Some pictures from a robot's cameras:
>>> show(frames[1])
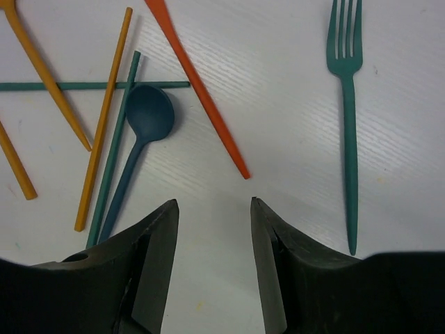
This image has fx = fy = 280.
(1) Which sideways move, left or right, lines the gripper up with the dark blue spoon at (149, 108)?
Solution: left
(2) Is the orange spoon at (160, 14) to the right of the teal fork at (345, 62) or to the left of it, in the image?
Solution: left
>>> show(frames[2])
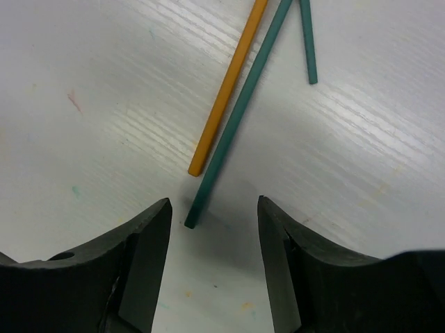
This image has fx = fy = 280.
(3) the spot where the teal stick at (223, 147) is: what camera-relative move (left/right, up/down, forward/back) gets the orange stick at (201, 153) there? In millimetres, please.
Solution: right by 12 / up by 3 / back by 2
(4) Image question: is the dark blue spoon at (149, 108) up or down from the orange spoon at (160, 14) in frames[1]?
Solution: down
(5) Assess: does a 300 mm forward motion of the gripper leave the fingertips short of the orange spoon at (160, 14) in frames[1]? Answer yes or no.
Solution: No
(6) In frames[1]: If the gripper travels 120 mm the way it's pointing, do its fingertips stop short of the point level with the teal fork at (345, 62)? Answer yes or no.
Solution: No
